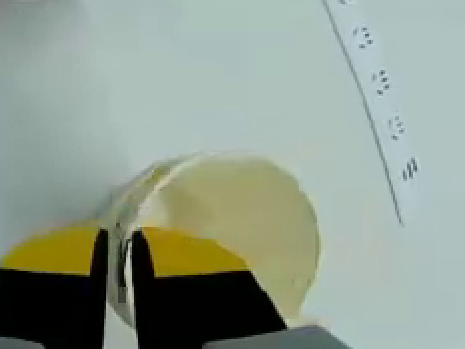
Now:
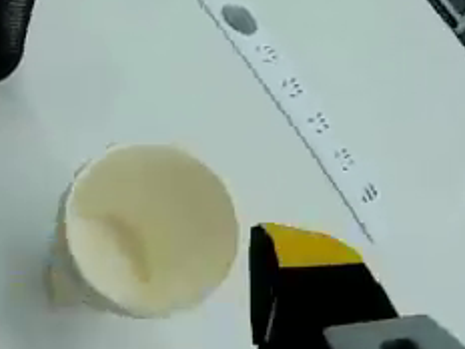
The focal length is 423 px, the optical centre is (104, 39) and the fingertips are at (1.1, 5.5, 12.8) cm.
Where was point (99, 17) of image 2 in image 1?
out of view
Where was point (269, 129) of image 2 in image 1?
[333, 82]
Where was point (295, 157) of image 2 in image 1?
[351, 118]
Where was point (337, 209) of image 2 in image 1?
[379, 183]
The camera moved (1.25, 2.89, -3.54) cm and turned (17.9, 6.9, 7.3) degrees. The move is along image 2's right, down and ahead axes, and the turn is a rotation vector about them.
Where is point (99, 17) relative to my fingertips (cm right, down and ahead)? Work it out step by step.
Same point in image 1: out of view, so can't triangulate
Estimated depth ≈ 34.1 cm
Right of the camera = (x - centre x) * depth / focal length = (99 - 104) * 34.1 / 423 = -0.4 cm
Down from the camera = (y - centre y) * depth / focal length = (17 - 39) * 34.1 / 423 = -1.8 cm
Offset = (right, down, depth) - fingertips = (-0.4, -1.8, 34.1) - (1.1, 5.5, 12.8) = (-1.5, -7.3, 21.3) cm
Between the fingers? no
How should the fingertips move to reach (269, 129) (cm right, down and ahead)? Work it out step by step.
Same point in image 1: (333, 82)
Lens distortion: too large to triangulate
Estimated depth ≈ 31.9 cm
Right of the camera ≈ 13.4 cm
Down from the camera ≈ 7.3 cm
Offset = (right, down, depth) - fingertips = (13.4, 7.3, 31.9) - (1.1, 5.5, 12.8) = (12.3, 1.8, 19.1) cm
Between the fingers? no
